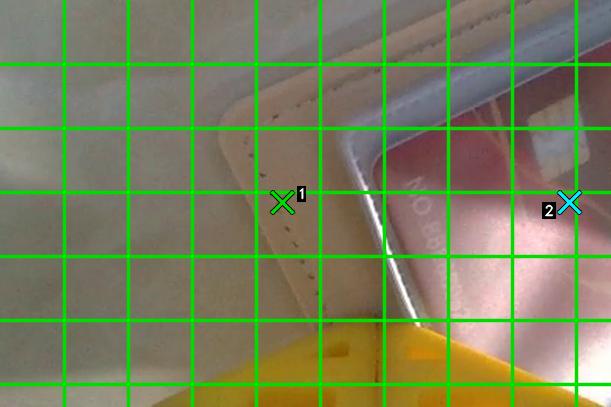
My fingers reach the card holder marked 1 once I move 0.014 m to the left, 0.025 m up and 0.004 m forward.
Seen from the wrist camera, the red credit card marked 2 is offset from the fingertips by 0.029 m to the right.
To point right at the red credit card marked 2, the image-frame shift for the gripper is up.
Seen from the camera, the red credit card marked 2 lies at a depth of 0.092 m.
